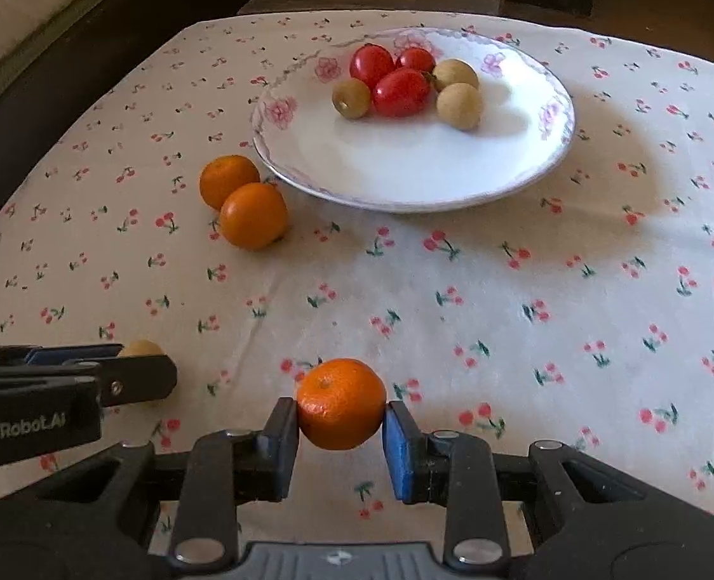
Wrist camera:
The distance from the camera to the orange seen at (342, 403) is 12.8 centimetres.
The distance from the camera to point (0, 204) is 31.5 centimetres.
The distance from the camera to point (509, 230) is 22.6 centimetres.
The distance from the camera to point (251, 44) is 38.3 centimetres.
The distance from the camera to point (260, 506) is 17.0 centimetres.
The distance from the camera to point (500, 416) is 17.9 centimetres.
